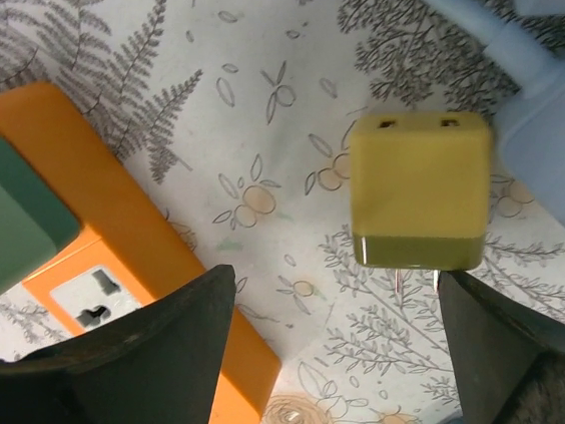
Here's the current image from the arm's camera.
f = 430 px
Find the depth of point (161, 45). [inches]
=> 5.9 inches
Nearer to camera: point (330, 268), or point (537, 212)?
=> point (537, 212)
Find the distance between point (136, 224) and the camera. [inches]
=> 6.9 inches
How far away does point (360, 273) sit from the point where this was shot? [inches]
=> 6.7 inches
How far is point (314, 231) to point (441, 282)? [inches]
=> 2.1 inches
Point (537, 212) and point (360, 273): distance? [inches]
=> 2.7 inches
